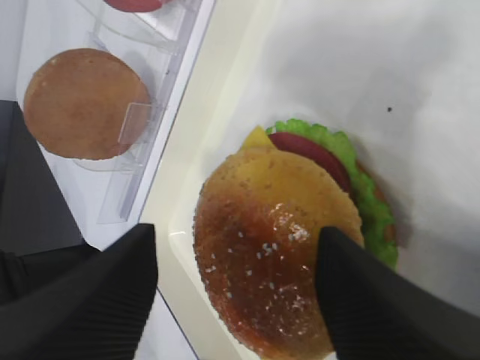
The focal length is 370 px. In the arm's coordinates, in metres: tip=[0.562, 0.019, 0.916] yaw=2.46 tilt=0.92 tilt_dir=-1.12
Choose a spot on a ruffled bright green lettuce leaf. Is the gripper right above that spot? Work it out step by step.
Ruffled bright green lettuce leaf: pixel (376, 214)
Spot straight below the gripper: (257, 240)
Gap right in the picture ~ 0.010 m
Gap up in the picture ~ 0.005 m
Picture right, in the arm's axes = (cos(yaw), sin(yaw)) = (cos(2.46), sin(2.46)) = (-0.777, 0.630)
Picture up, in the arm's axes = (-sin(yaw), cos(yaw)) = (-0.630, -0.777)
Move = gap right * picture right + gap up * picture up = 0.010 * (-0.777, 0.630) + 0.005 * (-0.630, -0.777) = (-0.011, 0.002) m
Target = tip + move = (0.562, 0.019) + (-0.011, 0.002) = (0.551, 0.021) m
Length of the move = sqrt((-0.011)**2 + 0.002**2) = 0.011 m
Lined up (within 0.02 m)? 0.011 < 0.02, so yes
